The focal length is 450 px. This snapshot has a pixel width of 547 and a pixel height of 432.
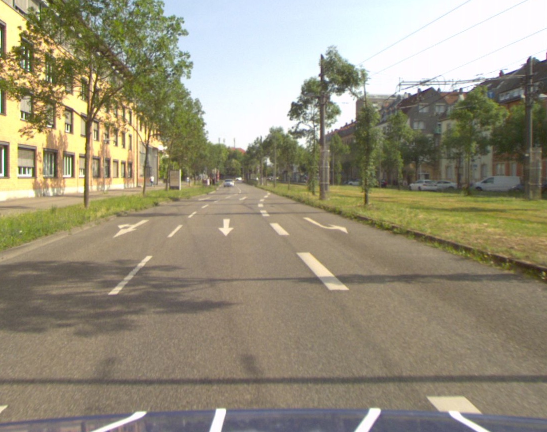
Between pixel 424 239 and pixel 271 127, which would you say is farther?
pixel 271 127

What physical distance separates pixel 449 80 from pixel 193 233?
19.8 metres

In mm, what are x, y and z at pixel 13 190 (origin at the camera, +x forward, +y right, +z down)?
(24698, -15110, -1448)

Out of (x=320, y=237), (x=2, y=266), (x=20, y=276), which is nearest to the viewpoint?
(x=20, y=276)

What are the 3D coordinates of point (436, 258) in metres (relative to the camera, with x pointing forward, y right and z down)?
(9.35, 3.09, 0.79)

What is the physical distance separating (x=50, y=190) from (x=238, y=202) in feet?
44.5

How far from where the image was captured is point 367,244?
35.9ft

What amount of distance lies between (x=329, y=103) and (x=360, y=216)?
11988 millimetres

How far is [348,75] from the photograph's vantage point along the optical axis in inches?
738

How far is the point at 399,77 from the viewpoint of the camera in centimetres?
2668

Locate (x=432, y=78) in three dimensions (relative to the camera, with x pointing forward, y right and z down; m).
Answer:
(26.61, 8.86, -7.91)

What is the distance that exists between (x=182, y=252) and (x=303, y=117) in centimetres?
2289

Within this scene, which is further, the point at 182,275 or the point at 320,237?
the point at 320,237

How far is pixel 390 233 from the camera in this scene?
12.5 metres

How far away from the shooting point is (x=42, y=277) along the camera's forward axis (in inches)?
298

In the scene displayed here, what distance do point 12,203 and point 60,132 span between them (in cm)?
1070

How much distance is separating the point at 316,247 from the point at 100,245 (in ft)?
17.7

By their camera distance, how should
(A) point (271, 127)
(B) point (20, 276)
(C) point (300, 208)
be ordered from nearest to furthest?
(B) point (20, 276) → (C) point (300, 208) → (A) point (271, 127)

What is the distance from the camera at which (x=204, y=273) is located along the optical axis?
26.2 ft

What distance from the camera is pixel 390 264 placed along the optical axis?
8.53 m

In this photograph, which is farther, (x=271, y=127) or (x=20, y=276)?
(x=271, y=127)

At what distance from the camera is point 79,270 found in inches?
325

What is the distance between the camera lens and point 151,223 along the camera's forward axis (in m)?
16.2
